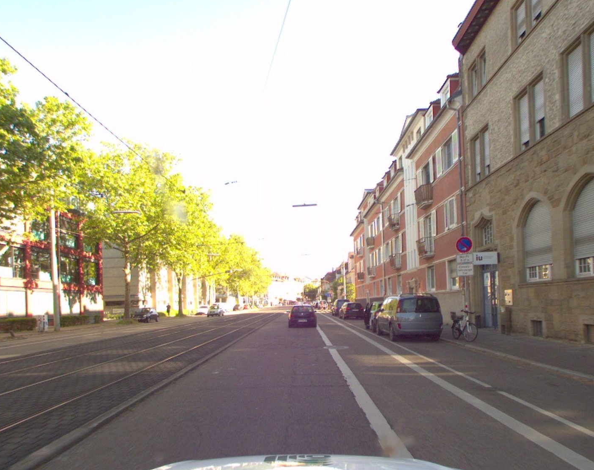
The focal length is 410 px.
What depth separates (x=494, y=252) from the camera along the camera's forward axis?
16464 mm

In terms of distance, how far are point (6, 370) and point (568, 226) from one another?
51.0 feet

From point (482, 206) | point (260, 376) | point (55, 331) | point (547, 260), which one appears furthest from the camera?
point (55, 331)

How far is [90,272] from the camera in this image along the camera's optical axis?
41.7m

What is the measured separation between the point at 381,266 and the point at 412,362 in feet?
102

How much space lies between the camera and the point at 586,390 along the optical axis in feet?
21.7

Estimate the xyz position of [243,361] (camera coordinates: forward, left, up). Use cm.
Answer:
(1027, 139, -325)

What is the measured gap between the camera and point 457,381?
7452 millimetres

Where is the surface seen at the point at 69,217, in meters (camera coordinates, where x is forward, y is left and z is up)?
(37.21, 20.52, 1.43)

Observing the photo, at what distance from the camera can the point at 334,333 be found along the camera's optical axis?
1887 cm

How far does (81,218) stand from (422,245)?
26.8 metres

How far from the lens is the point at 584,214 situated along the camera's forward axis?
12.1m

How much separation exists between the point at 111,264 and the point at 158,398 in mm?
50383

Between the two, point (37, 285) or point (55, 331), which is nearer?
point (55, 331)

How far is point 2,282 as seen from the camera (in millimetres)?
27805

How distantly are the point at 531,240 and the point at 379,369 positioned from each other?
927cm

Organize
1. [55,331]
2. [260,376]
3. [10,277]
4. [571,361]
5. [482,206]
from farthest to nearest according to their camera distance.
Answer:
1. [10,277]
2. [55,331]
3. [482,206]
4. [571,361]
5. [260,376]

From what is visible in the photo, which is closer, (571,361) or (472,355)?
(571,361)

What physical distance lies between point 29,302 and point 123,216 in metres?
9.58

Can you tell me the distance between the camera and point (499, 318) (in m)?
16.3

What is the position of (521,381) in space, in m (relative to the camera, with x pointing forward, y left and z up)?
(7.34, -4.19, -2.70)

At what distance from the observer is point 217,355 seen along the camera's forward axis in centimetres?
1150

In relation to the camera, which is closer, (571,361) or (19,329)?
(571,361)
